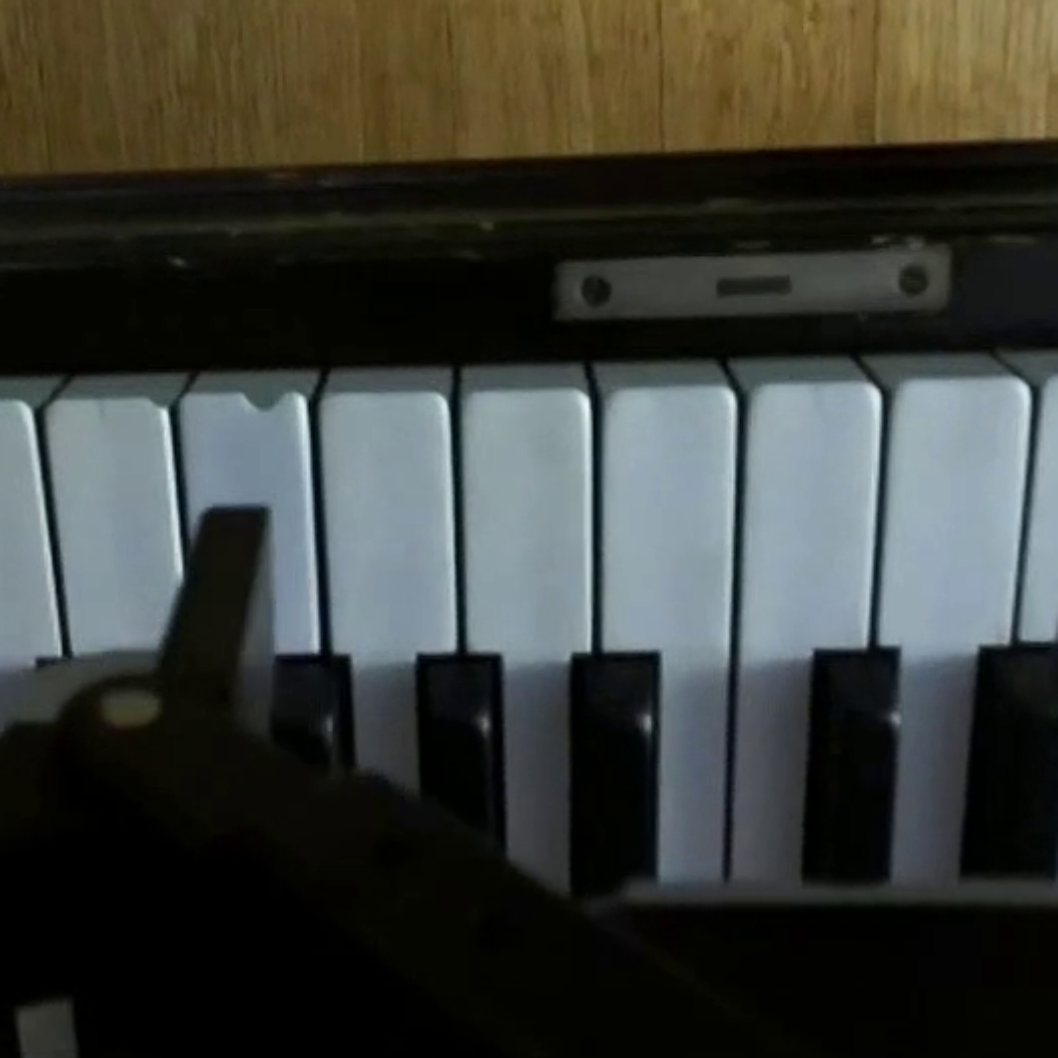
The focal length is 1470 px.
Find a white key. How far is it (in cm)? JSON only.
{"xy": [814, 397], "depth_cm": 24.1}
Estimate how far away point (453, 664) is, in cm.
25.8
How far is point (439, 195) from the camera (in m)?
0.285
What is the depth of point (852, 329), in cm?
25.8
